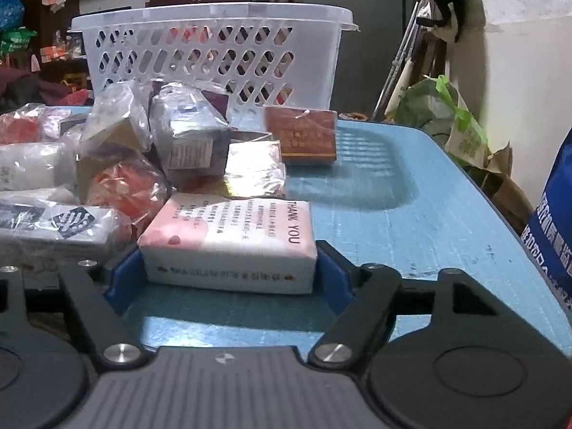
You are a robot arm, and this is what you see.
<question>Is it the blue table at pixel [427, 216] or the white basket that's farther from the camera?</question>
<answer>The white basket.</answer>
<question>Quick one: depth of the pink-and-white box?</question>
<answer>5.0in.</answer>
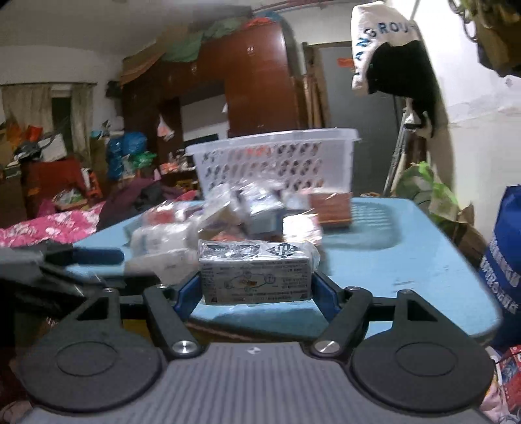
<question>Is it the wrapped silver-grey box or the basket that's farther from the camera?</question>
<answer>The basket.</answer>
